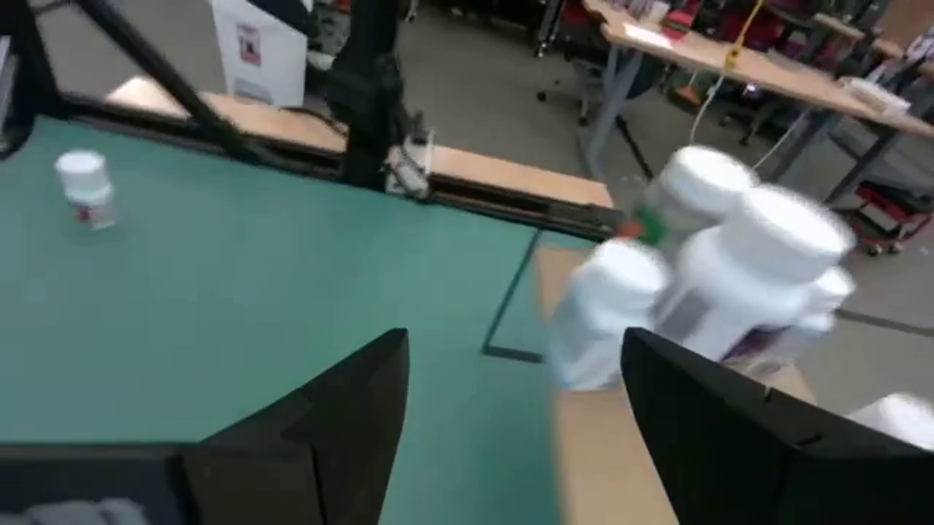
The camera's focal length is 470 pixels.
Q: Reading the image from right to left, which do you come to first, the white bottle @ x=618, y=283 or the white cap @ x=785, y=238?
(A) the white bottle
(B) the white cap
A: B
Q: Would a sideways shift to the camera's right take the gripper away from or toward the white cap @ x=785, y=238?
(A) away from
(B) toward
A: B
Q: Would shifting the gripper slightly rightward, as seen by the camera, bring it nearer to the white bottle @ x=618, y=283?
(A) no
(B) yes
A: B
